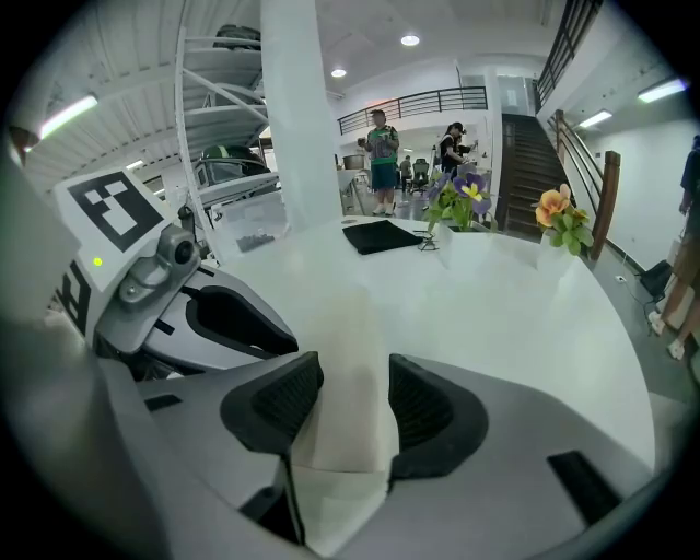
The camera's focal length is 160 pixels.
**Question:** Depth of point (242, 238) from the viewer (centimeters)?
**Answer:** 98.0

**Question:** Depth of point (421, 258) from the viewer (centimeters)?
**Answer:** 29.5

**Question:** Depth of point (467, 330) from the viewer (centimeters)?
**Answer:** 15.2

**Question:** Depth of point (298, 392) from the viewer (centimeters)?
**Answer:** 7.3

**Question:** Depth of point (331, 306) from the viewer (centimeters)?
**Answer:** 21.8

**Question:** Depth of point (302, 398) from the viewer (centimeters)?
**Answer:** 7.7

